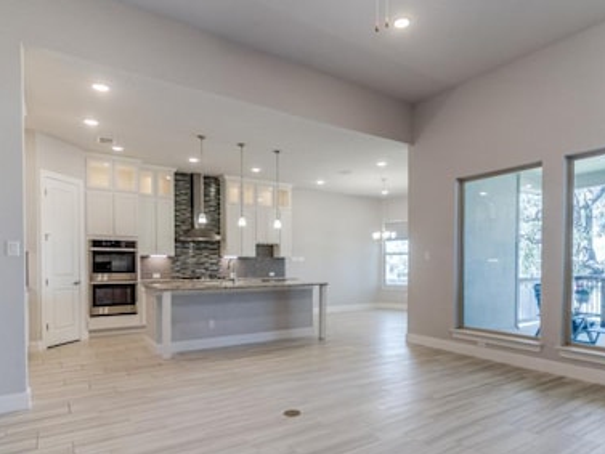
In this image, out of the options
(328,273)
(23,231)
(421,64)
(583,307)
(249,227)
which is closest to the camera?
(23,231)

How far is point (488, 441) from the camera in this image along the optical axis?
2.53m

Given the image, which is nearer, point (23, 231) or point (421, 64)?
point (23, 231)

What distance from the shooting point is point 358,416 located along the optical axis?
303 centimetres

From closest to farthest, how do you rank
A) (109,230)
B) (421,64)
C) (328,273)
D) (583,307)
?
1. (583,307)
2. (421,64)
3. (109,230)
4. (328,273)

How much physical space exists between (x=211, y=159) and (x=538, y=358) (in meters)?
6.00

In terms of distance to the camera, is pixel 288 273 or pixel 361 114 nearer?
pixel 361 114

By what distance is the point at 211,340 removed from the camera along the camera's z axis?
18.9 ft

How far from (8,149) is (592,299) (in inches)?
228

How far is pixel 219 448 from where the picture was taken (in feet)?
8.22

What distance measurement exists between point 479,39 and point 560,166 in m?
1.64

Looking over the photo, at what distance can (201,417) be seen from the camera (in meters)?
3.04

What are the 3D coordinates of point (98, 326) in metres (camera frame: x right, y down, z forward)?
(-3.52, 1.78, 6.88)

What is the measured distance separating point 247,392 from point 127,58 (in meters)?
3.35

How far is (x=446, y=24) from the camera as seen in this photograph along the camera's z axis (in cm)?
419

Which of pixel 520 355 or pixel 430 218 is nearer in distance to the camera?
pixel 520 355

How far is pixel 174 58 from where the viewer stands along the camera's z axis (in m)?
4.23

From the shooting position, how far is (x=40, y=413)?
3196 millimetres

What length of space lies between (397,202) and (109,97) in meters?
8.21

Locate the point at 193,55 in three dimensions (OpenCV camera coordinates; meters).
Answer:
(-1.10, -1.71, 4.34)

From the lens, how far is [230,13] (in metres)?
4.08

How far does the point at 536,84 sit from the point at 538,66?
19 centimetres

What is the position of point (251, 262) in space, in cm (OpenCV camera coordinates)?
(-118, 91, 935)
